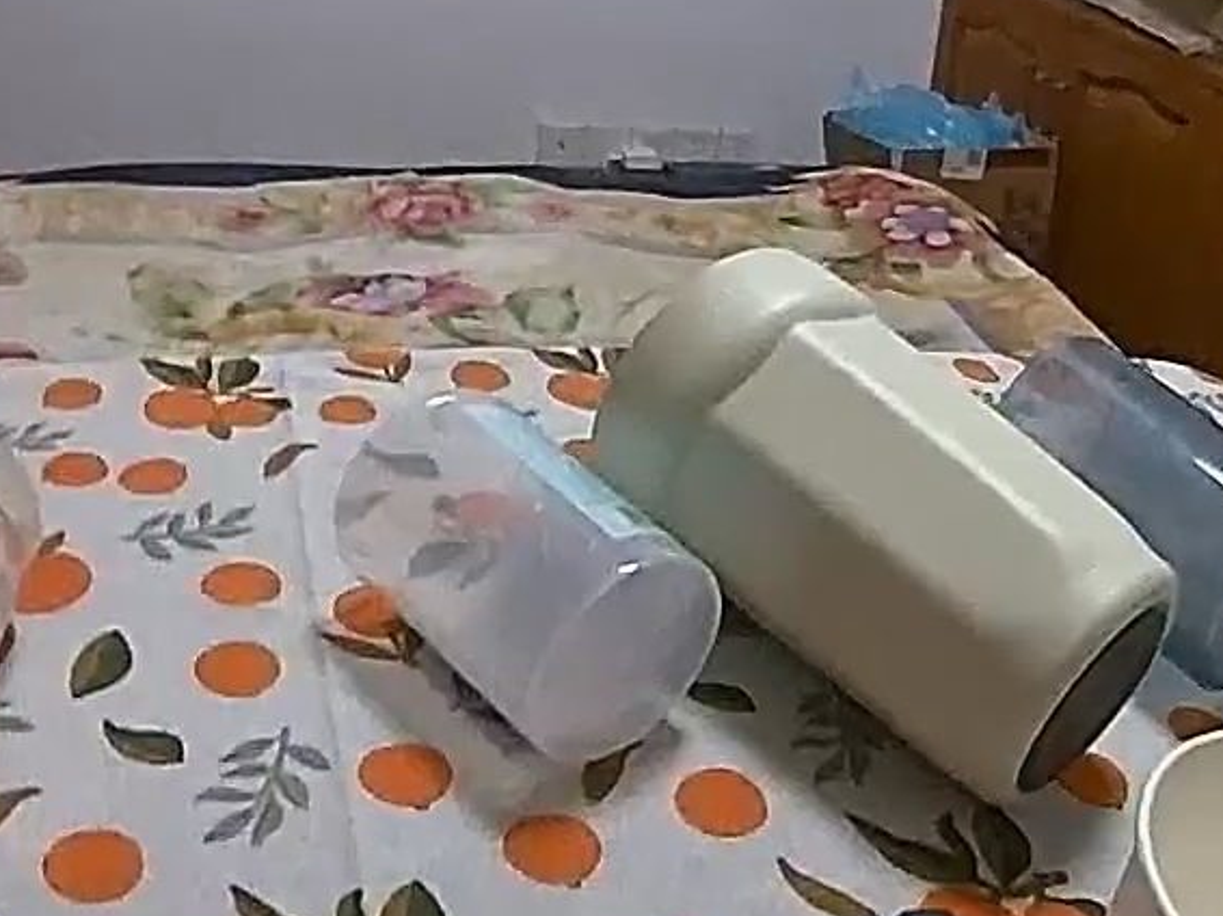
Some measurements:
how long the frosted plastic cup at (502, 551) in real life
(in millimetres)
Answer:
It's about 94 millimetres long.
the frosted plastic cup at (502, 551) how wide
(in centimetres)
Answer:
Probably around 5.2 centimetres.
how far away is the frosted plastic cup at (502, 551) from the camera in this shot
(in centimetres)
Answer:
About 28.7 centimetres.
